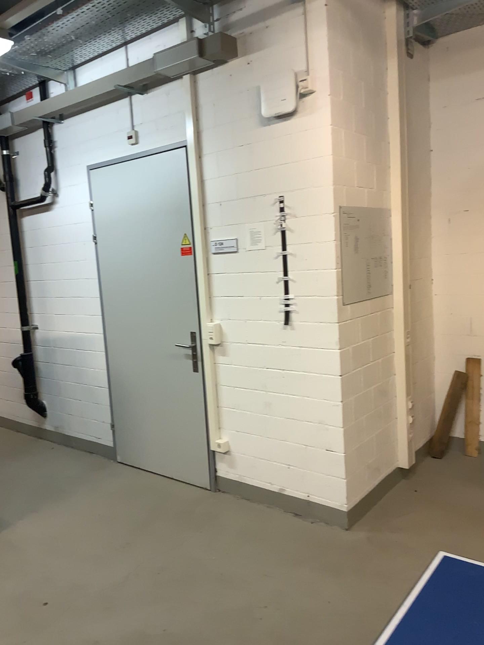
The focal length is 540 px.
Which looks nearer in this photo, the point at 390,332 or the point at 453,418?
the point at 390,332

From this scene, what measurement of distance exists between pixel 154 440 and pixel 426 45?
343 cm

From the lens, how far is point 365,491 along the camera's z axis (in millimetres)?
3266

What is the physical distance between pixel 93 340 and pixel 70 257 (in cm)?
72

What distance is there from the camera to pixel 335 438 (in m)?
3.00

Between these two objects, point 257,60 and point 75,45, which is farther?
point 75,45

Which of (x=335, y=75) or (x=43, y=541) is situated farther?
(x=43, y=541)

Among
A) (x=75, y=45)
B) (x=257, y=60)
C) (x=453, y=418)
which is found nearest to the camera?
(x=257, y=60)

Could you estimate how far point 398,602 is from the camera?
239cm

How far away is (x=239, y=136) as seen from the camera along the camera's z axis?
3.18 meters

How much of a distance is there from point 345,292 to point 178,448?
1.71 metres

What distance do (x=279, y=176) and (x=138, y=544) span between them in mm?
2222

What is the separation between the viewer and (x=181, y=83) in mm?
3422

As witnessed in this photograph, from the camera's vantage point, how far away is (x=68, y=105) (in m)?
3.88

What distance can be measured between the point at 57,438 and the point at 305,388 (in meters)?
2.80

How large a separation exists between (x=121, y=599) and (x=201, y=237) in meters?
2.09

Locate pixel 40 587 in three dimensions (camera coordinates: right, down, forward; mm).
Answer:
(-1000, 1354, 2670)

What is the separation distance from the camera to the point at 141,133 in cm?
371

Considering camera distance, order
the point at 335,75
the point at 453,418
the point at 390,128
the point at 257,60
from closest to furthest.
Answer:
the point at 335,75 → the point at 257,60 → the point at 390,128 → the point at 453,418

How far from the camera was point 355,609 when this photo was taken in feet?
7.77

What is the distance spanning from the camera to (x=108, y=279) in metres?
4.11

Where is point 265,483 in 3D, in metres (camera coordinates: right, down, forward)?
(0.15, 1.07, 3.41)

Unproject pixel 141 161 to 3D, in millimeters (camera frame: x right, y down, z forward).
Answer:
(-694, -1074, 3730)
